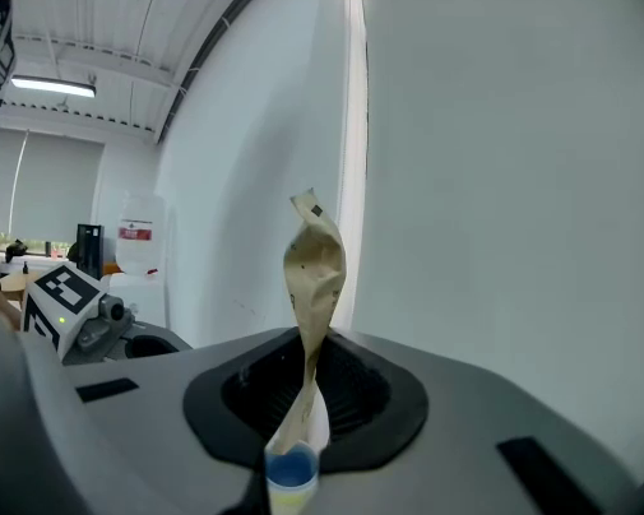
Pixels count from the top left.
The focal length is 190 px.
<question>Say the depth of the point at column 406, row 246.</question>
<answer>312 mm</answer>
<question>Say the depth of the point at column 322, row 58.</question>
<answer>253 mm</answer>
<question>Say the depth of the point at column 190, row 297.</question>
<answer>586 mm</answer>
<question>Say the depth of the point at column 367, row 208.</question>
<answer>352 mm</answer>
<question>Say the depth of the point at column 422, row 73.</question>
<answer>258 mm</answer>
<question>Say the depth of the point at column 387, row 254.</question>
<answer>334 mm</answer>
